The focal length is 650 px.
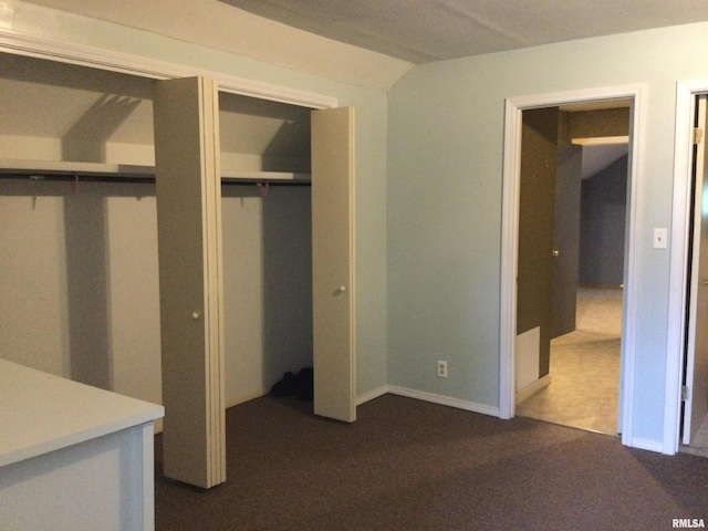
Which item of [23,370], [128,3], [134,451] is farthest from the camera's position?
[128,3]

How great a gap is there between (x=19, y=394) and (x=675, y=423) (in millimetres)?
3152

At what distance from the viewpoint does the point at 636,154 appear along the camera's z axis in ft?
11.3

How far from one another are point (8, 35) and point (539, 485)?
2.97m

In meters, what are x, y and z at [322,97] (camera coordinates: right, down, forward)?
(-0.19, -1.01, 3.91)

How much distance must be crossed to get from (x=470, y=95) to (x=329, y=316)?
1.62 m

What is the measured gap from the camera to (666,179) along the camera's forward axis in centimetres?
339

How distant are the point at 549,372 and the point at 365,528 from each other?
2764mm

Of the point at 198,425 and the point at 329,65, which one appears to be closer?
the point at 198,425

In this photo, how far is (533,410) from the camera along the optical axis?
4215mm

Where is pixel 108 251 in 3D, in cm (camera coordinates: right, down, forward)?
(-134, -8, 357)

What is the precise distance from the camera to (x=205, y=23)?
3047mm

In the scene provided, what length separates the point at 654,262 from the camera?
3451 millimetres

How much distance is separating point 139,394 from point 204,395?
3.18 feet

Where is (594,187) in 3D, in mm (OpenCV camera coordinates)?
(3523, -1142, 9547)

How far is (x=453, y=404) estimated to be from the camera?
4.27 metres

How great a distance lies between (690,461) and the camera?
3371 millimetres

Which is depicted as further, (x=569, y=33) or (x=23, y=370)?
(x=569, y=33)

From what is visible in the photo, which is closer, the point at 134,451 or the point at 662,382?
the point at 134,451

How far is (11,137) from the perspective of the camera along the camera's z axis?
3109mm

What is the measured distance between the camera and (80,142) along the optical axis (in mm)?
3355

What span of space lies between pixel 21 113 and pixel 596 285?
8.62 metres

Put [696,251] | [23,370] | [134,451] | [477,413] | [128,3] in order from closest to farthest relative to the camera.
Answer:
[134,451]
[23,370]
[128,3]
[696,251]
[477,413]
